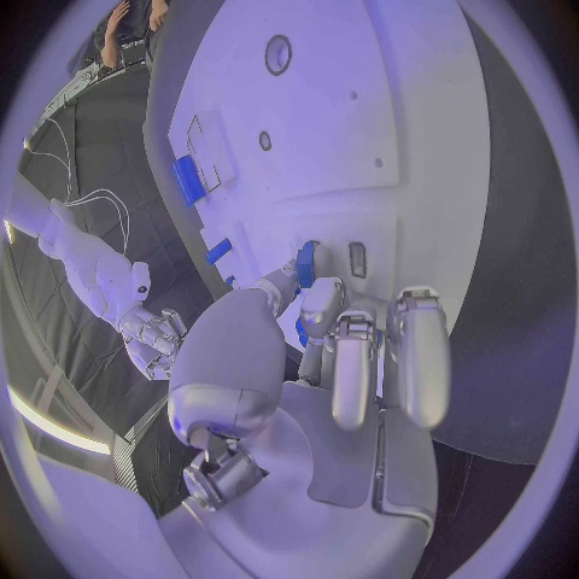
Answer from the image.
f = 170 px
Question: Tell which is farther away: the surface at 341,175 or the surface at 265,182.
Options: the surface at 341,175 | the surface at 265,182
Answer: the surface at 265,182

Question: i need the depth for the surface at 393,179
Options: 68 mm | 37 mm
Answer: 68 mm

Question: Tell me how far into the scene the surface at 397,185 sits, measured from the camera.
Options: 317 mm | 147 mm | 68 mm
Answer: 68 mm

